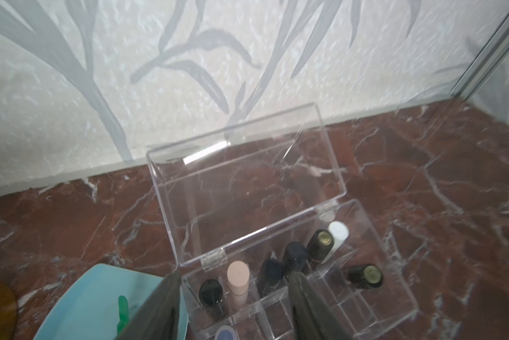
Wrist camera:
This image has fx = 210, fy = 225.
- Scanning the photo from right to left, which object comes up first: the white tube at (338, 235) or the pale pink tube at (237, 282)?
- The white tube
- Mirror the photo across its vertical centre line. From the pale pink tube at (237, 282), which way is the white tube at (338, 235) now, left or right?
- Left
